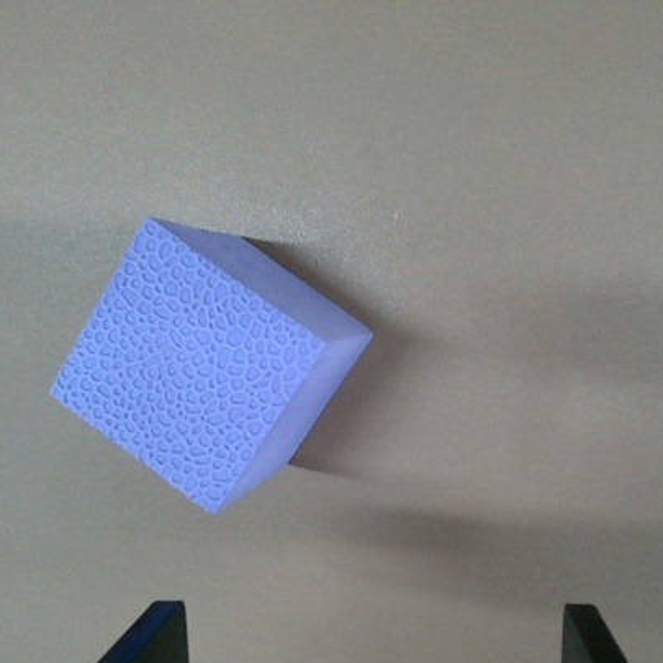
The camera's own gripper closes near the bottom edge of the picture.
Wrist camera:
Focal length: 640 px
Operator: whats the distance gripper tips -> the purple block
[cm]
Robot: 8.6 cm
